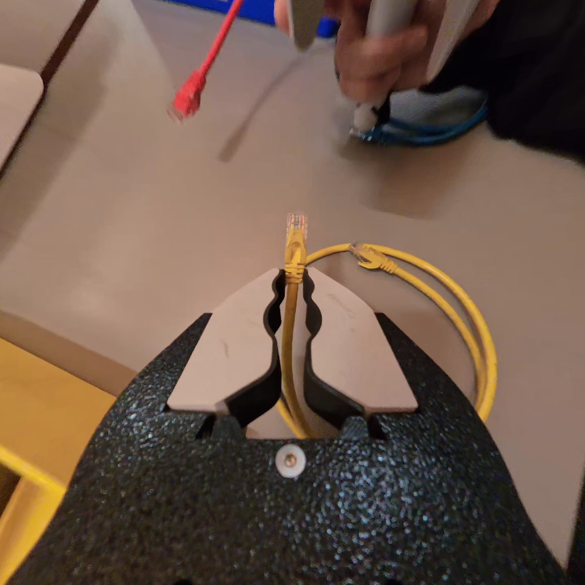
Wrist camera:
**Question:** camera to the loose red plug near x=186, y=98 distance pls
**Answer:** 18.2 centimeters

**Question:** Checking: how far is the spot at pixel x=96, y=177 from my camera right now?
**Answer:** 25.1 centimeters

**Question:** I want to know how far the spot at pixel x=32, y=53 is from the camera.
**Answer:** 29.3 centimeters

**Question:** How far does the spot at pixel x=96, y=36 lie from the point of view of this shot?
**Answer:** 28.8 centimeters

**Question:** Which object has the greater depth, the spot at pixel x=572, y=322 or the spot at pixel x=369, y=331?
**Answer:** the spot at pixel x=572, y=322

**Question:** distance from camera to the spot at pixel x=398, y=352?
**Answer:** 7.8 centimeters

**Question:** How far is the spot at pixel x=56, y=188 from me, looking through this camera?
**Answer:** 25.4 centimeters

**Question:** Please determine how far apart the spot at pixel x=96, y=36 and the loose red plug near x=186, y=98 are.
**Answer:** 24.2 centimeters

